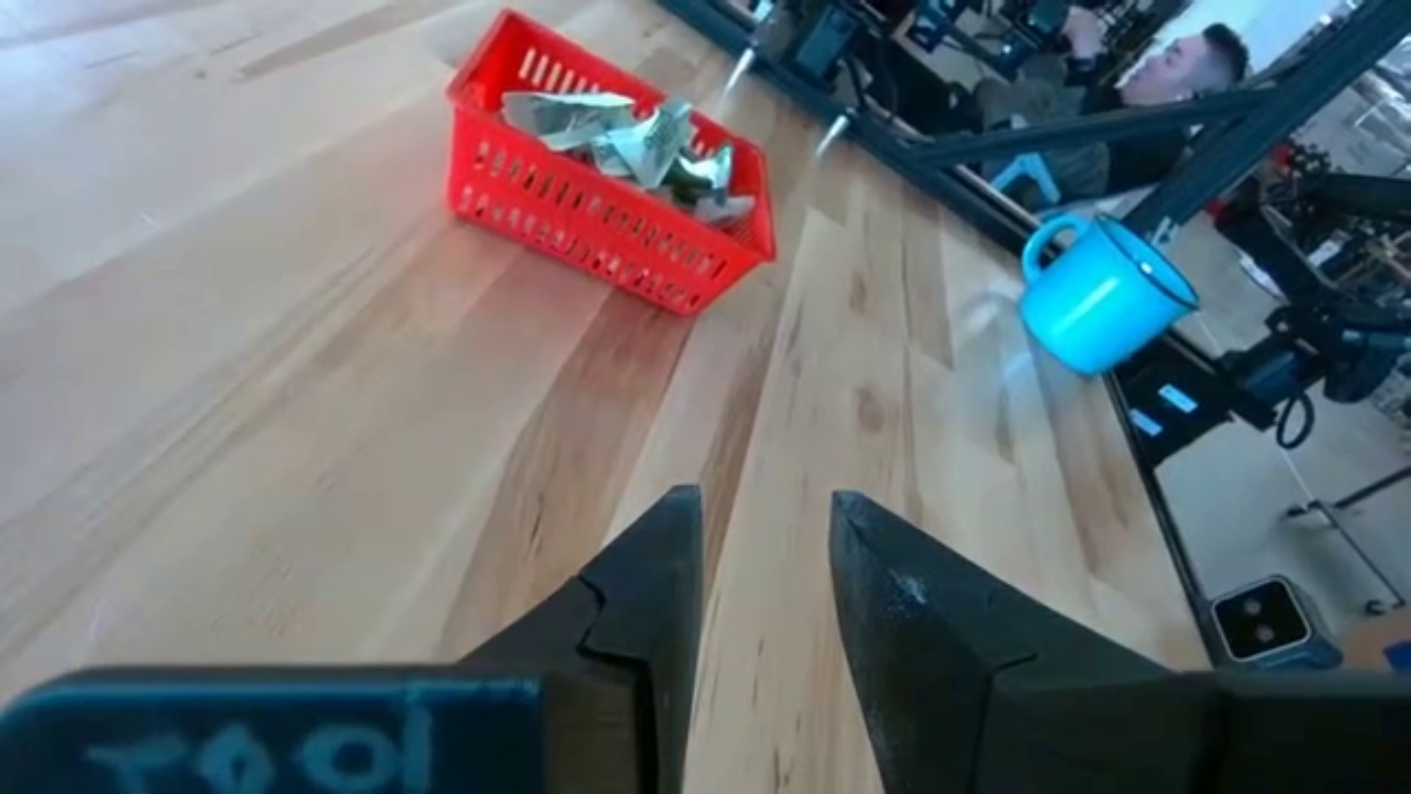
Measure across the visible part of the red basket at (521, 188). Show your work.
True size ≈ 14.6 cm
Edge pixels: (448, 91), (759, 263)
Apparent size = sqrt((759 - 448)^2 + (263 - 91)^2) = 355 px
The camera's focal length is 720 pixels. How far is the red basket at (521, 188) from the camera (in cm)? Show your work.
Depth = focal length * true size / apparent size = 720 * 14.6 / 355 = 29.6 cm
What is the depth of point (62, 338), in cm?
20.1
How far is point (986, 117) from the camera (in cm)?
196.8
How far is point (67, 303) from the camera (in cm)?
20.8
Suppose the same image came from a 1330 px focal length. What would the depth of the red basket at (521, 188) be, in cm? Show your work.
Depth = focal length * true size / apparent size = 1330 * 14.6 / 355 = 54.7 cm
